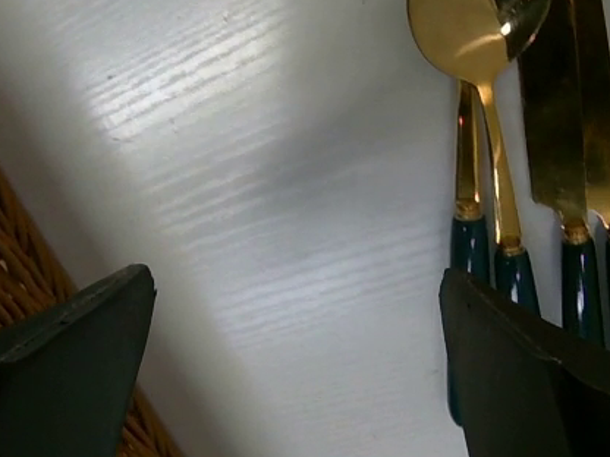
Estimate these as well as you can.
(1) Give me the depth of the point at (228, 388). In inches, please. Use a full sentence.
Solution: The estimated depth of the point at (228, 388) from the camera is 9.1 inches.
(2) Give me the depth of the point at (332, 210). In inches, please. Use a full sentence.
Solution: The estimated depth of the point at (332, 210) from the camera is 7.5 inches.
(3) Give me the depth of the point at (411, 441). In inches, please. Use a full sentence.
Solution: The estimated depth of the point at (411, 441) from the camera is 8.9 inches.
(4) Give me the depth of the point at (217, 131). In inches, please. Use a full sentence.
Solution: The estimated depth of the point at (217, 131) from the camera is 7.3 inches.
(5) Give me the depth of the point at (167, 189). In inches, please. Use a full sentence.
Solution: The estimated depth of the point at (167, 189) from the camera is 7.8 inches.
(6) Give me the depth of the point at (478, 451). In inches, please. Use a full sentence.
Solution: The estimated depth of the point at (478, 451) from the camera is 4.6 inches.
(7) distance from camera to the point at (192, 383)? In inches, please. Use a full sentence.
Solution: In camera coordinates, the point at (192, 383) has a depth of 9.1 inches.
